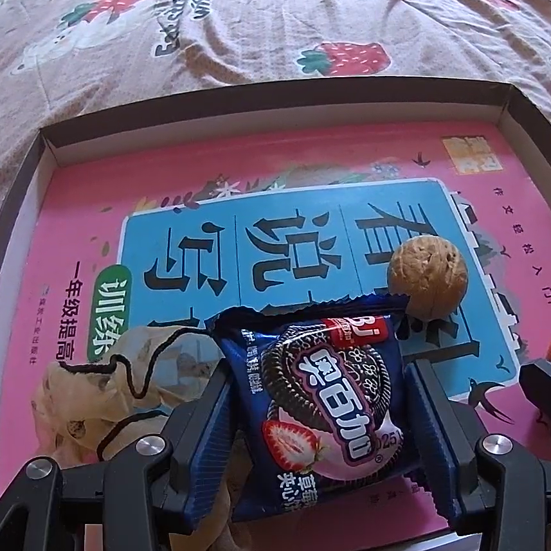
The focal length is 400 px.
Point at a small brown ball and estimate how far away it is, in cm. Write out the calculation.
Pixel: (428, 267)
Edge pixels: (427, 235), (427, 321)
Span in pixels = 321 − 235 = 86 px
Physical span ≈ 3.3 cm
Distance from the camera = focal length × physical span / span in pixels = 400 × 3.3 / 86 = 15.3 cm
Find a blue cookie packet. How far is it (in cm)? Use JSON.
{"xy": [317, 371], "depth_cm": 10.8}
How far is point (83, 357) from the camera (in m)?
0.143
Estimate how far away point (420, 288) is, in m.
0.146
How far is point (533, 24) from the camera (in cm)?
35.7
